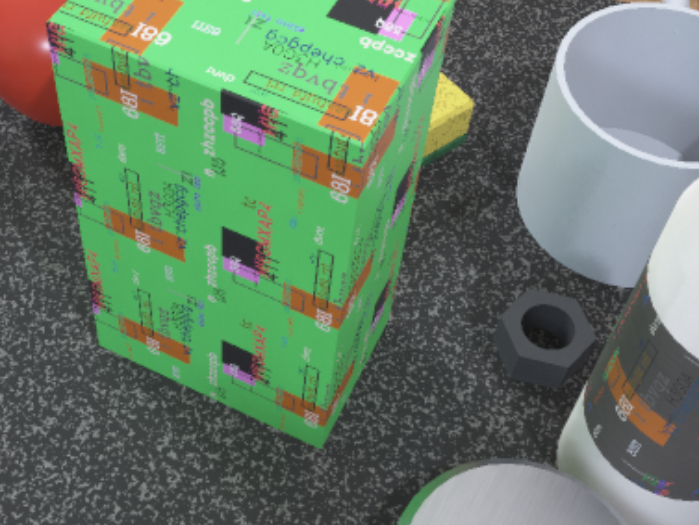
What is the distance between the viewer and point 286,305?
360mm

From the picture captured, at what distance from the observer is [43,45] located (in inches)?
17.65

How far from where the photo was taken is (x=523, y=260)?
1.590 feet

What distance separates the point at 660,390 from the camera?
34.6cm

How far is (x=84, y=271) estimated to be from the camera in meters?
0.462

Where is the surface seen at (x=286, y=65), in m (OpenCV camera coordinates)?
(-0.017, -0.052, 0.302)

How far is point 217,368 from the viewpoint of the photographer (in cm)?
41.3

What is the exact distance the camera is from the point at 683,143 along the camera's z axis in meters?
0.517

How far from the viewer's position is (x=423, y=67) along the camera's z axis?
32.0cm

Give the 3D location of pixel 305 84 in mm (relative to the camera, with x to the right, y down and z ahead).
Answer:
(-12, -47, 298)

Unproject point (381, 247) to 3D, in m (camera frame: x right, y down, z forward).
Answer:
(0.010, -0.005, 0.373)

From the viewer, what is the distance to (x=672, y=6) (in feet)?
1.544
